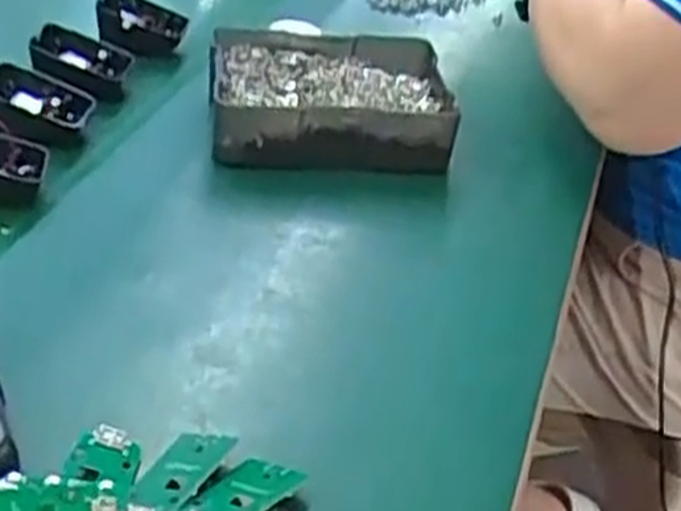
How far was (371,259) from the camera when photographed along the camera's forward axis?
0.58 metres

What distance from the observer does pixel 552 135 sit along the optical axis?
759 millimetres

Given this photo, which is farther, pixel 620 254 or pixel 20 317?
pixel 620 254

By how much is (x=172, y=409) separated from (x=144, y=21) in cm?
41.1

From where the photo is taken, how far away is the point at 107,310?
50.9cm

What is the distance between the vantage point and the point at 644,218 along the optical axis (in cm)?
77.9

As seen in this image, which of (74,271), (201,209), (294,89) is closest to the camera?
(74,271)

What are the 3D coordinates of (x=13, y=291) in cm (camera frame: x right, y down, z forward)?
(-17.2, 1.9, 51.7)

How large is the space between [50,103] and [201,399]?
0.27 metres

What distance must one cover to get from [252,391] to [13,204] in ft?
0.70

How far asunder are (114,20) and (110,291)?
310mm

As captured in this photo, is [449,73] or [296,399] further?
[449,73]

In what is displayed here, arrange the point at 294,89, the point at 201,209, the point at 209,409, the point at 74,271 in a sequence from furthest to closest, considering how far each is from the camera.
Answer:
the point at 294,89 → the point at 201,209 → the point at 74,271 → the point at 209,409

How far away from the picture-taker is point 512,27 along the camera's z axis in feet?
2.69

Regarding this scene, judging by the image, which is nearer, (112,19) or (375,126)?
(375,126)

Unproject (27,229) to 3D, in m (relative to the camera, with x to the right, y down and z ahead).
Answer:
(-0.187, -0.016, 0.586)

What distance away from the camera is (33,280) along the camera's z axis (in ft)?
1.72

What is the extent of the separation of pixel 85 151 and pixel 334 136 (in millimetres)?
170

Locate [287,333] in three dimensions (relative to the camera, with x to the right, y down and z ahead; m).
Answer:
(-0.028, 0.041, 0.517)

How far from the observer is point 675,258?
2.579 feet

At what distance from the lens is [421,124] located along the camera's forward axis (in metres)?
0.64

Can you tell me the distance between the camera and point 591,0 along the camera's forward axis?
0.67 metres

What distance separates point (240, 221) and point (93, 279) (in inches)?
4.18
